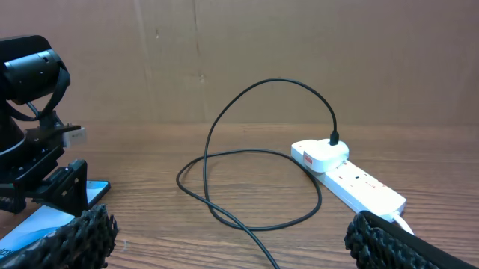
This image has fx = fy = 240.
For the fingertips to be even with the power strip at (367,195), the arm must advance 196 mm.
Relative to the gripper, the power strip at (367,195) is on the right.
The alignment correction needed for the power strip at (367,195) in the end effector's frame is 177 mm to the right and 144 mm down.
